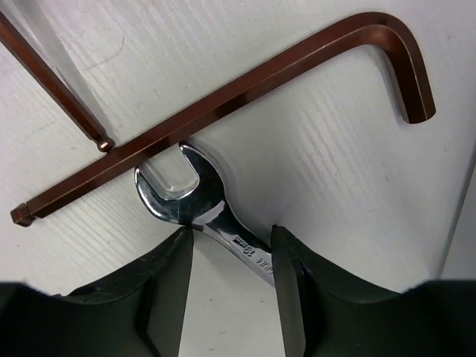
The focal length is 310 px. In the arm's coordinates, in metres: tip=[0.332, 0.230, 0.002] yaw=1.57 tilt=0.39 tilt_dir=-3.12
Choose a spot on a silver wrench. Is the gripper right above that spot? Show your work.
Silver wrench: at (187, 202)
Where the gripper would land: (230, 232)
Offset right in the image ≈ -0.018 m
Offset up in the image ≈ 0.020 m
Image right, in the arm's axes = (cos(yaw), sin(yaw)) = (cos(1.57), sin(1.57)) = (0.001, 1.000)
Image up, in the arm's axes = (-sin(yaw), cos(yaw)) = (-1.000, 0.001)
Move = offset right × image right + offset up × image up = -0.018 × (0.001, 1.000) + 0.020 × (-1.000, 0.001) = (-0.020, -0.018) m
New position = tip + move = (0.332, 0.230) + (-0.020, -0.018) = (0.312, 0.212) m
Distance to move = √((-0.020)² + (-0.018)²) = 0.027 m
Lined up (within 0.02 m)? 0.027 ≥ 0.02, so no
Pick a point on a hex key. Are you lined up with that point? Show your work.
Hex key: at (217, 107)
Where the gripper would land: (230, 232)
Offset right in the image ≈ -0.003 m
Offset up in the image ≈ 0.061 m
Image right, in the arm's axes = (cos(yaw), sin(yaw)) = (cos(1.57), sin(1.57)) = (0.001, 1.000)
Image up, in the arm's axes = (-sin(yaw), cos(yaw)) = (-1.000, 0.001)
Move = offset right × image right + offset up × image up = -0.003 × (0.001, 1.000) + 0.061 × (-1.000, 0.001) = (-0.061, -0.003) m
New position = tip + move = (0.332, 0.230) + (-0.061, -0.003) = (0.271, 0.227) m
Distance to move = √((-0.061)² + (-0.003)²) = 0.061 m
Lined up (within 0.02 m)? 0.061 ≥ 0.02, so no
